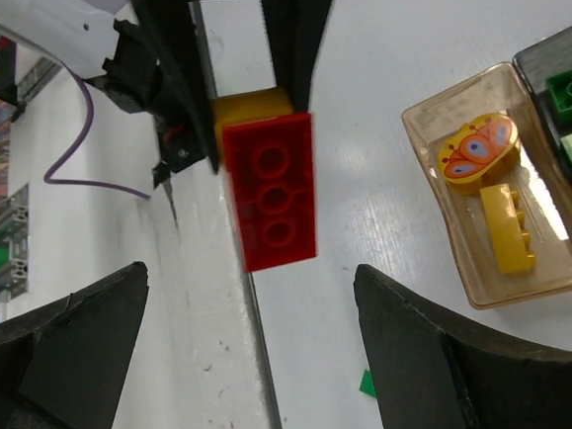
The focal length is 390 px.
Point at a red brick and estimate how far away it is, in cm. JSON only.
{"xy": [271, 191], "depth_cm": 14.4}
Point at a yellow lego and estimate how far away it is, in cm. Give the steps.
Pixel: (511, 227)
Opposite edges: (492, 186), (520, 273)
Size in the image = √((520 - 492)² + (273 - 186)²) = 91 px
True size ≈ 6.5 cm
Distance = focal length × true size / size in the image = 390 × 6.5 / 91 = 27.9 cm
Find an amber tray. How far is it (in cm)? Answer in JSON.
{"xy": [465, 223], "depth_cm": 32.5}
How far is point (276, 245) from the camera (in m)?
0.15
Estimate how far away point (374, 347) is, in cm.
12.2
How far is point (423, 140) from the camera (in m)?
0.33
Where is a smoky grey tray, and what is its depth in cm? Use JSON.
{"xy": [544, 65], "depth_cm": 28.1}
